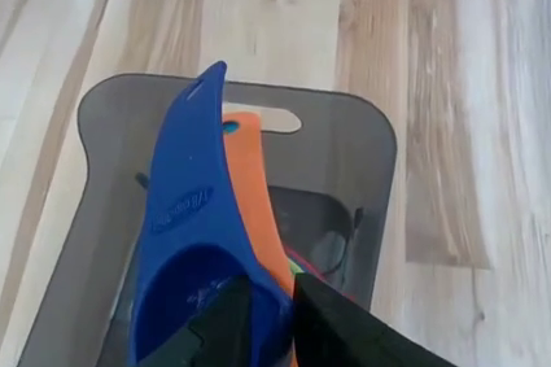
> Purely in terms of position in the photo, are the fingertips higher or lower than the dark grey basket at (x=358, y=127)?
lower
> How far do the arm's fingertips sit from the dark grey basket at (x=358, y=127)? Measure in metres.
0.171
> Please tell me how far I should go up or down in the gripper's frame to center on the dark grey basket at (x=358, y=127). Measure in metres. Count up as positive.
0.021
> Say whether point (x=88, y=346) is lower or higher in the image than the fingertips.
lower
